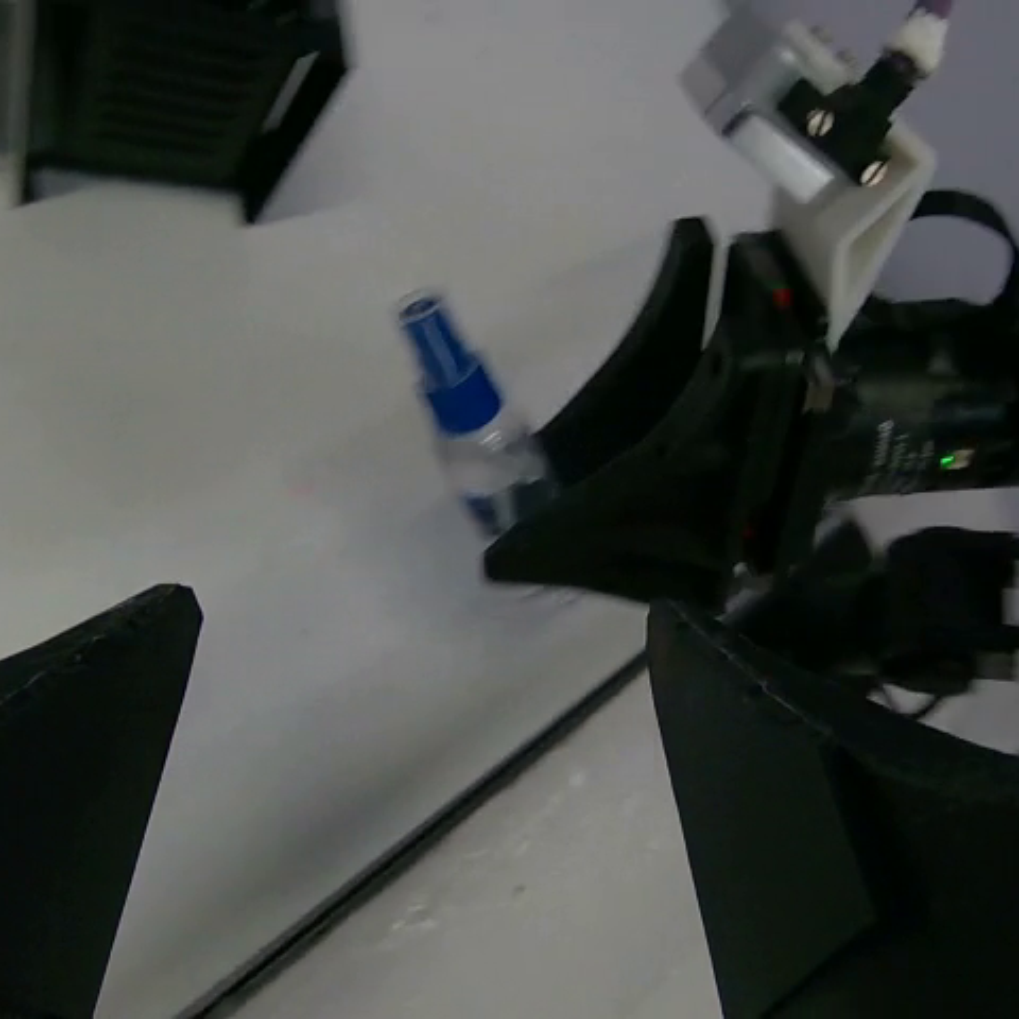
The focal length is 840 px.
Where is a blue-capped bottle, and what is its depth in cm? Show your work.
Position in the image: (489, 451)
Opposite edges: (435, 427), (498, 388)
Span in the image = √((498 - 435)² + (427 - 388)²) = 74 px
Actual span ≈ 2.2 cm
Distance from the camera = focal length × actual span / span in the image = 840 × 2.2 / 74 = 25.0 cm
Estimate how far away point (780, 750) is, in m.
0.089
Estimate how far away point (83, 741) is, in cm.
10.8
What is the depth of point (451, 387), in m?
0.240
